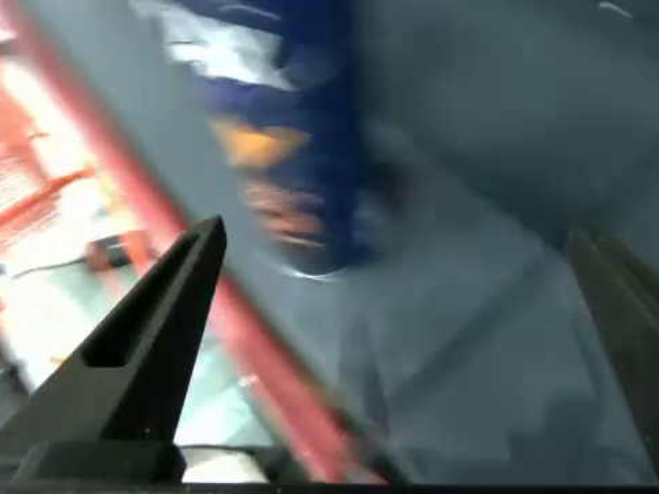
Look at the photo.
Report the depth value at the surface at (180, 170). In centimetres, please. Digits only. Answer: 29.5
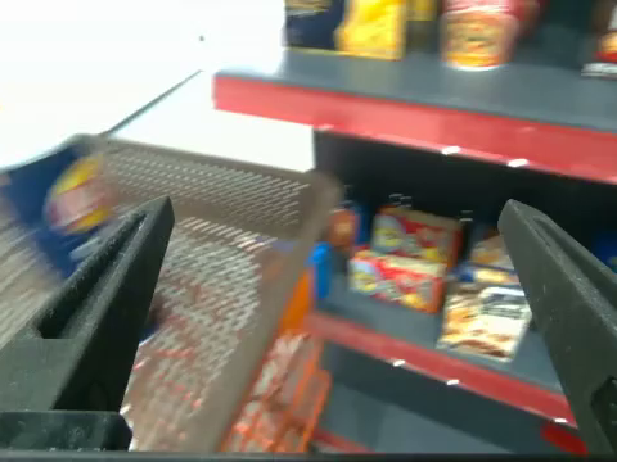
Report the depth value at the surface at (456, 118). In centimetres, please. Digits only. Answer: 42.9
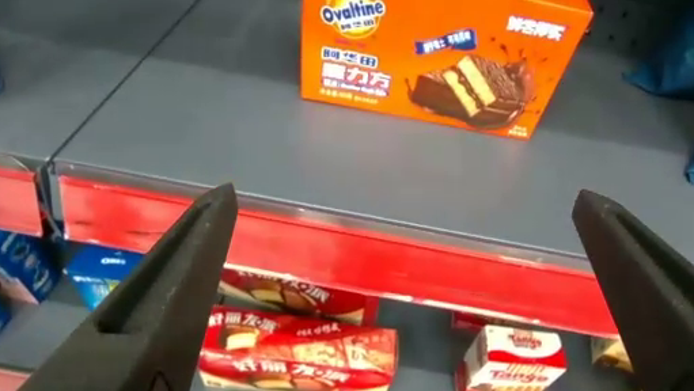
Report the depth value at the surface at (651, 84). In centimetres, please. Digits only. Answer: 39.9
